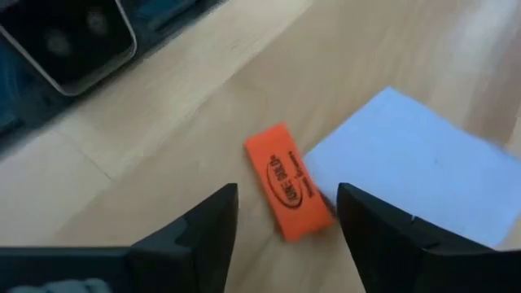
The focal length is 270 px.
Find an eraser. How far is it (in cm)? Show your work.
Position in the image: (299, 207)
Edge pixels: (263, 132), (310, 232)
Apparent size = sqrt((310 - 263)**2 + (232 - 132)**2) = 110 px
Physical size ~ 4.9 cm
Depth = focal length * physical size / apparent size = 270 * 4.9 / 110 = 12.0 cm
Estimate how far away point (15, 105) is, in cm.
11.9
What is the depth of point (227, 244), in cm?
8.7
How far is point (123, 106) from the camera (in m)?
0.128
